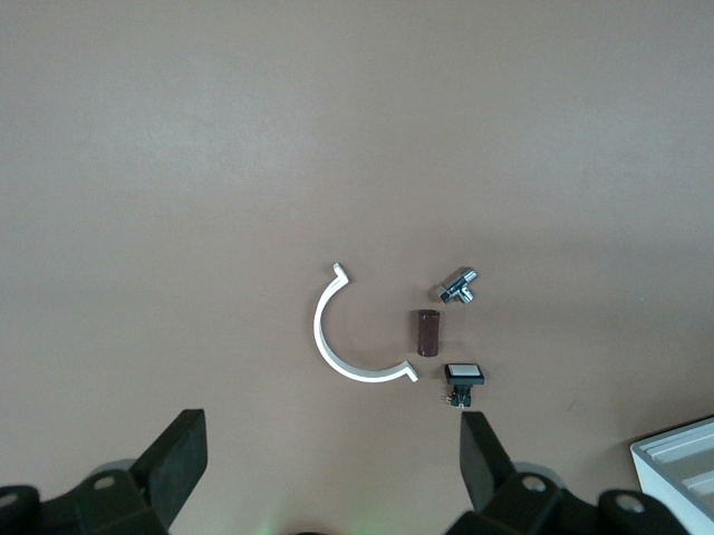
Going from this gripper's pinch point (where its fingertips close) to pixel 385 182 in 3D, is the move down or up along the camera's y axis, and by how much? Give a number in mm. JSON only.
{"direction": "up", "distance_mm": 182}

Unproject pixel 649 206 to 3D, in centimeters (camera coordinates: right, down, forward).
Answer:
(39.6, -9.0, 58.7)

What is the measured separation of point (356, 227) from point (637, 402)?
498 mm

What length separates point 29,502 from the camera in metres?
0.097

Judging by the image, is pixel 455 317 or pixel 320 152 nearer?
pixel 320 152

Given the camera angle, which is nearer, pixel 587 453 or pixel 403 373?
pixel 403 373

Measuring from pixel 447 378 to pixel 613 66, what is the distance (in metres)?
0.467

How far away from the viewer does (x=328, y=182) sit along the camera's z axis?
0.577 metres

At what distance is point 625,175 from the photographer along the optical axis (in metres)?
0.578

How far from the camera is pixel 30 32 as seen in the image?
537 millimetres

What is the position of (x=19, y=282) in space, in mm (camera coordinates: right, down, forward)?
(-478, 14, 600)

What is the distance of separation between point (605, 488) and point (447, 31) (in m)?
0.713

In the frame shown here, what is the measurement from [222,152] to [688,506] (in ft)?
2.436

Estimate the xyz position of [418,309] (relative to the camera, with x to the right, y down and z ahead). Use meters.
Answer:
(0.083, 0.052, 0.613)

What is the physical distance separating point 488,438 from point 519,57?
1.818 ft

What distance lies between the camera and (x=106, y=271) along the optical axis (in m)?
0.599

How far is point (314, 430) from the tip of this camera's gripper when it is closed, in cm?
52.0

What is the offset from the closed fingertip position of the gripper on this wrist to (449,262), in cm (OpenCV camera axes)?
(13.3, -7.6, 43.6)

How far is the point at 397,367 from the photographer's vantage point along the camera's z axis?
0.626 meters

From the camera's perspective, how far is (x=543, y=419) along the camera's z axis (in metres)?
0.649

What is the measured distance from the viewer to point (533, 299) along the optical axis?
612mm

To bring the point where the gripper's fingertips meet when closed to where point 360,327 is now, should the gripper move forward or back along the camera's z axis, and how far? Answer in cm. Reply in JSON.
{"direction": "forward", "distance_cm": 45.4}

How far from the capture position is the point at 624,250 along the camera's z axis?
0.599 meters

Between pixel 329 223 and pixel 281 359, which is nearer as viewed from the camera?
pixel 329 223

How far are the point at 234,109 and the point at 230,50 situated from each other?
7.1cm
